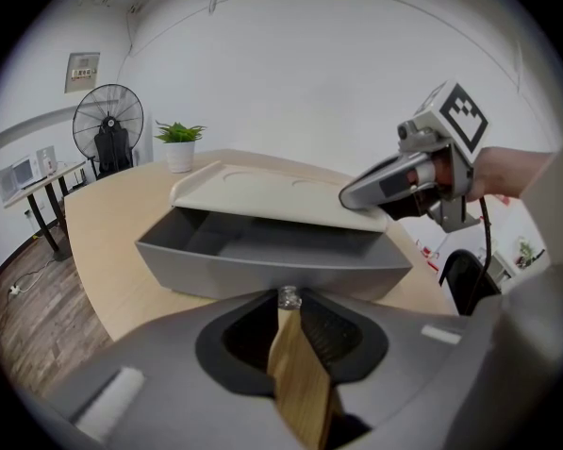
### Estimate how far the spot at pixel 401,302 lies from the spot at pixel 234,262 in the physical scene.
21.6 cm

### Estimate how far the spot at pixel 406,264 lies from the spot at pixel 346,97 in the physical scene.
93.8 cm

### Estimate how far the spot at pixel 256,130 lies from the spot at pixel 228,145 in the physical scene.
25.6 cm

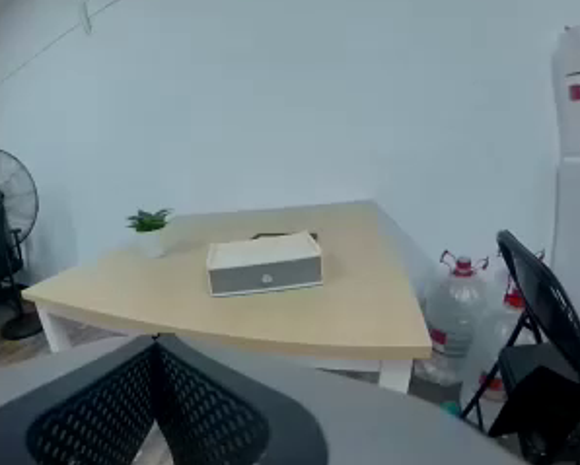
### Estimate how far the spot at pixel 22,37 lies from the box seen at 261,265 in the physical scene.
257.8 cm

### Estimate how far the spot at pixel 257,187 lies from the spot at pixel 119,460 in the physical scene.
141.5 cm

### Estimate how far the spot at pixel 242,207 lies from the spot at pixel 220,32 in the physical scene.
89.3 cm

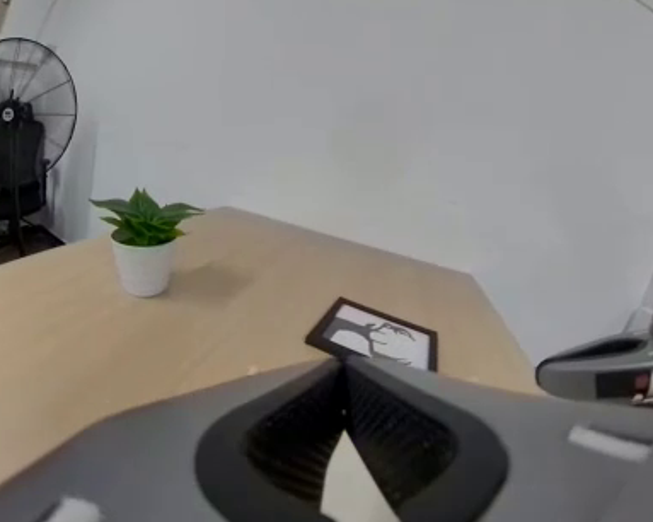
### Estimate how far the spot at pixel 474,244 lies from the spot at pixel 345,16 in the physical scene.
94.7 cm

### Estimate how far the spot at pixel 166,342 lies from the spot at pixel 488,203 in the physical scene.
95.3 cm

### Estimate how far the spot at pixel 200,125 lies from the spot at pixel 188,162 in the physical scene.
17.1 cm

